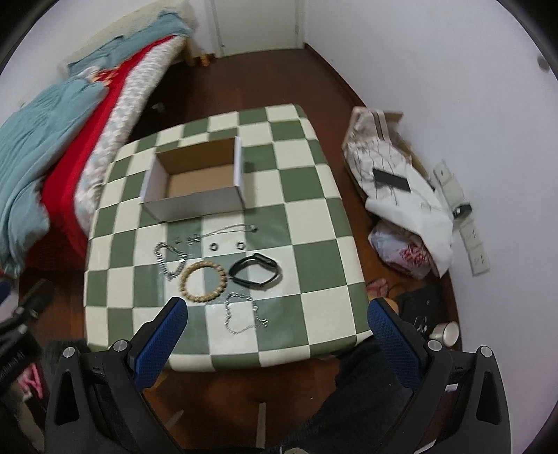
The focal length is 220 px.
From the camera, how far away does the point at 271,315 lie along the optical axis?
0.320 metres

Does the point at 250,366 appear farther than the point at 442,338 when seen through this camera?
No

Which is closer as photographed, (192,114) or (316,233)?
(316,233)

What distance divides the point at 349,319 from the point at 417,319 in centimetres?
57.5

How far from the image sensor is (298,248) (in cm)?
35.9

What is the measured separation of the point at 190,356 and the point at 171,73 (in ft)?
8.029

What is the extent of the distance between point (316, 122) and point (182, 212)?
1035mm

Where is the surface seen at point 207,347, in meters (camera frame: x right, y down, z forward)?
(-0.112, 0.176, 0.301)

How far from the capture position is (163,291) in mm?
336

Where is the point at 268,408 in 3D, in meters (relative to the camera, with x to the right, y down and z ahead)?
(-0.034, 0.608, 0.591)

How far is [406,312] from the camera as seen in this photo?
26.47 inches

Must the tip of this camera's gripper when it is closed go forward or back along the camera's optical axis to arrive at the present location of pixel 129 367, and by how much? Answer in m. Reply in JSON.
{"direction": "back", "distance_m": 0.075}

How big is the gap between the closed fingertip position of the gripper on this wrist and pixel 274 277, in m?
0.210

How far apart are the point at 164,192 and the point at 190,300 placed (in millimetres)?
218

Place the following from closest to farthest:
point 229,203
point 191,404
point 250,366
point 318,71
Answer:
point 250,366, point 229,203, point 191,404, point 318,71

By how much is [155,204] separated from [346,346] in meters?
0.393

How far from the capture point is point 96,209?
41.9 centimetres

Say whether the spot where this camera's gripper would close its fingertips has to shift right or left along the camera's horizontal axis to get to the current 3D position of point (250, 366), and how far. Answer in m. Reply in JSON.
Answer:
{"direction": "left", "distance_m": 0.043}

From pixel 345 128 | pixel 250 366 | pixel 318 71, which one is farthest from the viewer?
pixel 318 71

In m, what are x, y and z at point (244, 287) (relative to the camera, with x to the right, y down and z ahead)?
(-0.052, 0.080, 0.337)

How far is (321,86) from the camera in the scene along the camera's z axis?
1.260 m

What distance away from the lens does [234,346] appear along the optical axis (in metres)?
0.302

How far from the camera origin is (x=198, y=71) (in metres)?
1.474

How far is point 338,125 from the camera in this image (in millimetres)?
1083

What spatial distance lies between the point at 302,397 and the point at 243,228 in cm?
64.3

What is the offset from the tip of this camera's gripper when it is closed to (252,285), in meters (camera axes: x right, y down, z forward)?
(-0.041, 0.040, 0.206)

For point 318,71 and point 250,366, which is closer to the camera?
point 250,366
